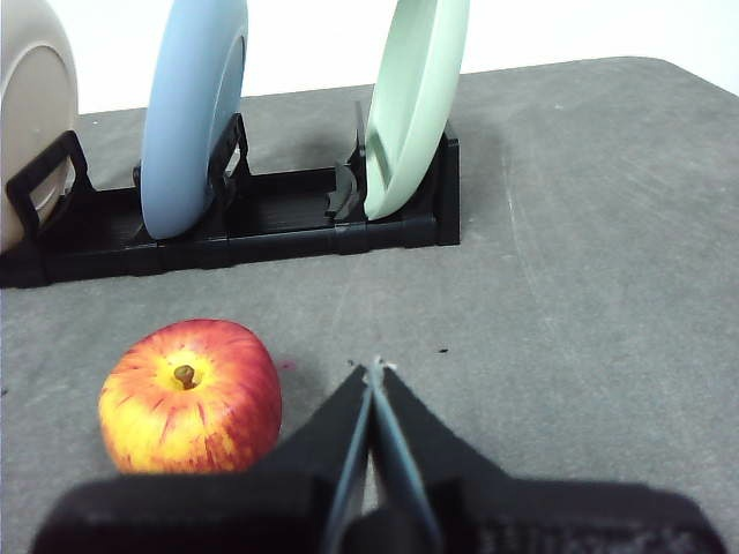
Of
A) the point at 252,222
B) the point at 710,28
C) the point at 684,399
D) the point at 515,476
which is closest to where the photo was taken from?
the point at 515,476

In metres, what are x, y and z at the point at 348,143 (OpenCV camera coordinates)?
(-0.032, -0.140, 0.553)

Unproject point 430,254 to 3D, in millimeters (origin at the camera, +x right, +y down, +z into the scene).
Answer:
(37, -15, 370)

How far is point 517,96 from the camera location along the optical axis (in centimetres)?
61.9

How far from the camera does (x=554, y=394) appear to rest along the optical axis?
10.22 inches

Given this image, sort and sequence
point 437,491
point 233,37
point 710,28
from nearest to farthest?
point 437,491
point 233,37
point 710,28

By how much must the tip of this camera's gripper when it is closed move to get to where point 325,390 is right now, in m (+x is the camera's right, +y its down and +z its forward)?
(-0.028, 0.035, 0.142)

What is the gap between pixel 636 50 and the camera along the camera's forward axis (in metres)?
0.711

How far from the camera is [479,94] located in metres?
0.638

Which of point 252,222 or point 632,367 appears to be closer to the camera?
point 632,367

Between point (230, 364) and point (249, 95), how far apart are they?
1.952 ft

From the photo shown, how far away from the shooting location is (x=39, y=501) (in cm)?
23.5

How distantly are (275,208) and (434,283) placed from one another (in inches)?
6.64

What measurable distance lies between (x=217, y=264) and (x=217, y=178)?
0.064 m

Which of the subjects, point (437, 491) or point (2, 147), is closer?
point (437, 491)

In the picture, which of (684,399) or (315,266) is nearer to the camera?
(684,399)

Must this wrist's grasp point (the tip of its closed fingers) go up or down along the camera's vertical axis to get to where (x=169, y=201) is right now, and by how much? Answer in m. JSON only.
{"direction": "up", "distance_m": 0.072}

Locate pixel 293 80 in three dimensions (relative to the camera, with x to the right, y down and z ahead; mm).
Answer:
(-116, -267, 713)

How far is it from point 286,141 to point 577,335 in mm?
393

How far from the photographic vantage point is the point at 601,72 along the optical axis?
0.667 metres

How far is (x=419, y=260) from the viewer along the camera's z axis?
366 mm

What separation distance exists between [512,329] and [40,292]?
12.81 inches

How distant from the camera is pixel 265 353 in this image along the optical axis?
0.726 ft

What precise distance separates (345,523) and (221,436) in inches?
4.67

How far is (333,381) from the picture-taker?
280mm

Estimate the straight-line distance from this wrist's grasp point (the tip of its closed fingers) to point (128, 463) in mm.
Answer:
117

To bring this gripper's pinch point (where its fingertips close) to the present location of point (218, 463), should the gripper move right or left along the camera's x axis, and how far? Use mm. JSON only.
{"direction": "left", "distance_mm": 60}
